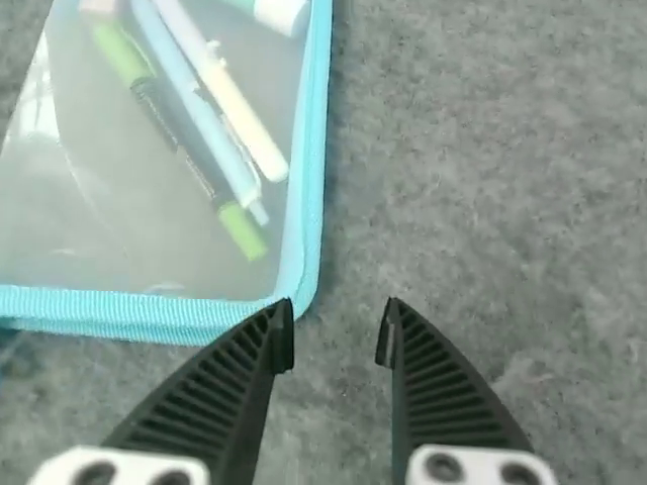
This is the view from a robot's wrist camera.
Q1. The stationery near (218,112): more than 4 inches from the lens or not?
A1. yes

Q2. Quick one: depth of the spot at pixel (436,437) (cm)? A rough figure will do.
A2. 8 centimetres

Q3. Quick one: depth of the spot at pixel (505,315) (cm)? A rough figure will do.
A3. 19 centimetres

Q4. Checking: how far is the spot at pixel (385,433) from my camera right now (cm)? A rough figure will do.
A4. 17 centimetres

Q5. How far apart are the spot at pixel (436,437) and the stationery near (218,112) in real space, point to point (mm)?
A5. 180 millimetres

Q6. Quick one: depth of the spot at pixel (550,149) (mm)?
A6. 230 millimetres

